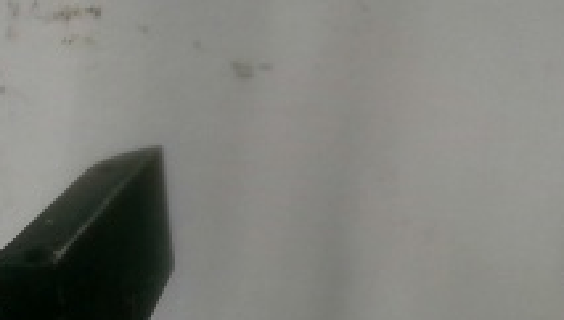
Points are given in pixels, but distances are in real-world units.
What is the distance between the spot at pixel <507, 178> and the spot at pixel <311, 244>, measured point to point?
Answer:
8.4 centimetres
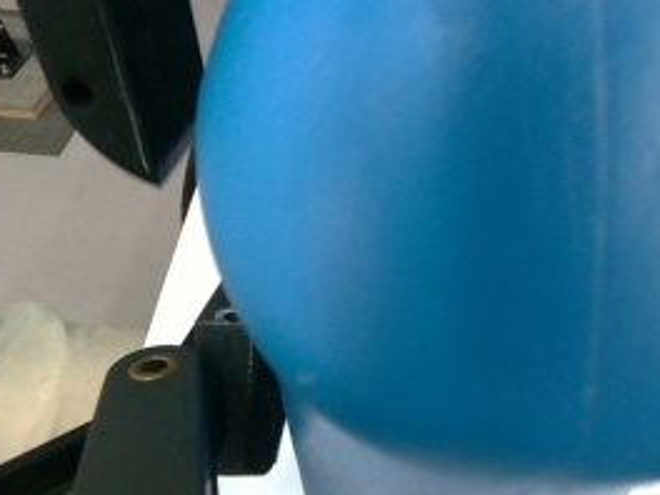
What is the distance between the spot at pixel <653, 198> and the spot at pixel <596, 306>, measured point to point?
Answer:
1.1 centimetres
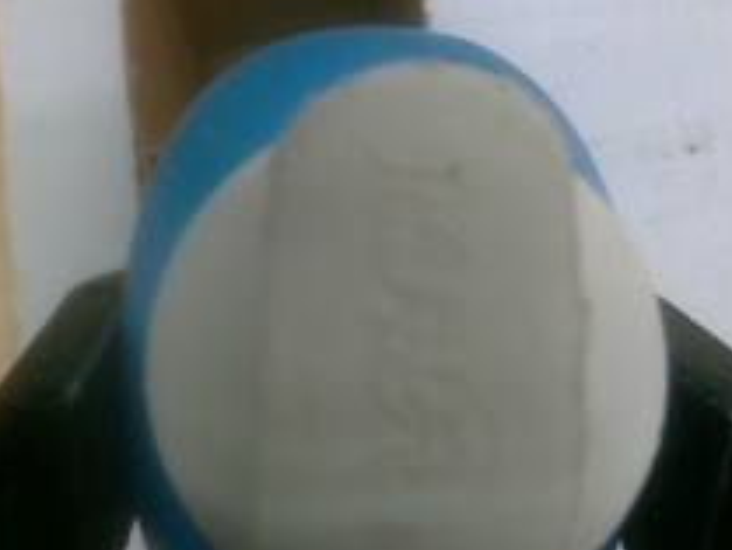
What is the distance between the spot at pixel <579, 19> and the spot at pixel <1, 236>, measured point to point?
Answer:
34.3 centimetres
